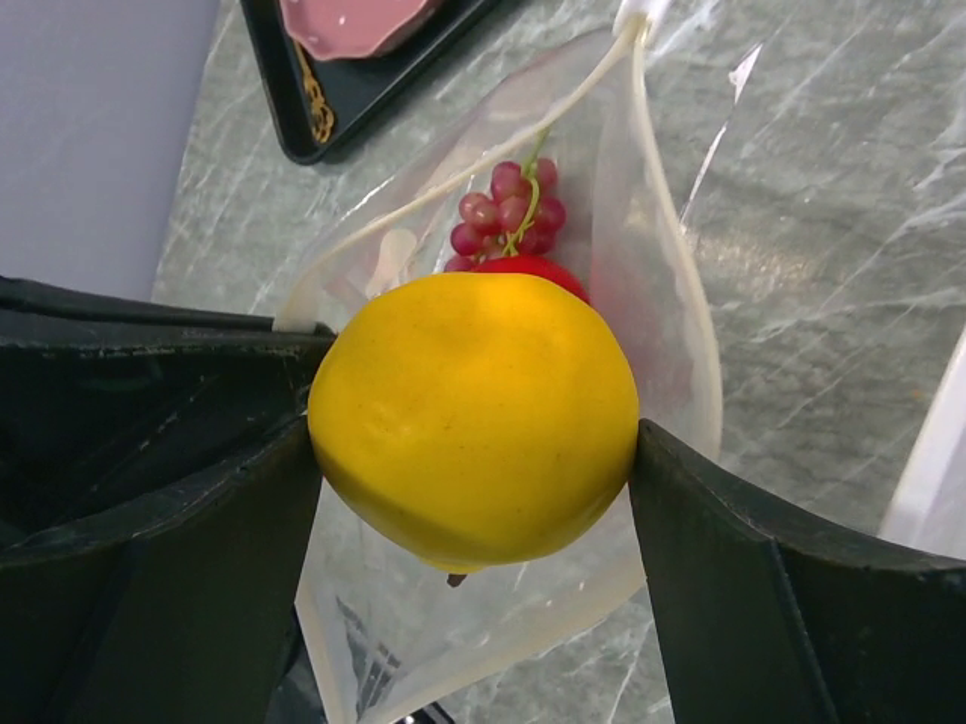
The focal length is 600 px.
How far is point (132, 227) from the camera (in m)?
0.60
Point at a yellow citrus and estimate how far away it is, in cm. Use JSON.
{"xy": [473, 415], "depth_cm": 11.5}
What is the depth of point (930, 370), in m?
0.24
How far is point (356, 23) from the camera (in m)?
0.42
